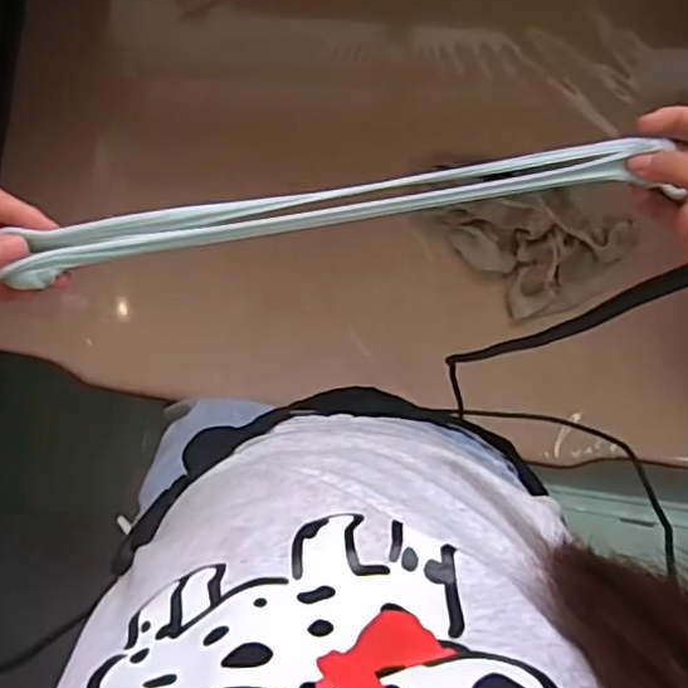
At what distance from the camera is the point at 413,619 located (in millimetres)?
264

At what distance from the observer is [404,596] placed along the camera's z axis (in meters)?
0.275

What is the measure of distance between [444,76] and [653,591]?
0.701m

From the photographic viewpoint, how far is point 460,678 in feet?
0.753

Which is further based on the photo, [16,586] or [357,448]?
[16,586]

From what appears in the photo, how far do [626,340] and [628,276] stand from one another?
0.079 meters

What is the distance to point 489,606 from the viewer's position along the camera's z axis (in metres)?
0.267

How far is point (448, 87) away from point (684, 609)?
0.708 metres

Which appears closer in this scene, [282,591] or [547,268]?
[282,591]

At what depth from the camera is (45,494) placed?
1.186 m

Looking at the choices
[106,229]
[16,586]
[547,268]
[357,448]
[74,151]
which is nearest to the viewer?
[106,229]

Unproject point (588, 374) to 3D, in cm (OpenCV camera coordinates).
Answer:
(27.8, 3.2, 83.6)

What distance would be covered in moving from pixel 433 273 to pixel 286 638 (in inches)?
23.74

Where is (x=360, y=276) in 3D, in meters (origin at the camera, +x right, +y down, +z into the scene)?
(0.018, -0.081, 0.823)

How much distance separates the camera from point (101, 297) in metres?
0.848

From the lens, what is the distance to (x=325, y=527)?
30.9 centimetres

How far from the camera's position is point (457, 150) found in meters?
0.852

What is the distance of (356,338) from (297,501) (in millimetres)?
508

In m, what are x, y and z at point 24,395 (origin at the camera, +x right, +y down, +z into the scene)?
(-0.523, 0.082, 1.143)

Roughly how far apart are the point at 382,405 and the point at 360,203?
0.227 metres

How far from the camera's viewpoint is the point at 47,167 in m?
0.961

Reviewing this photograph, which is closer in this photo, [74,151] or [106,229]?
[106,229]

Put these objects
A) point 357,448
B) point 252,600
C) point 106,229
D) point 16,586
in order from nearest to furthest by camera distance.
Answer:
point 252,600
point 106,229
point 357,448
point 16,586
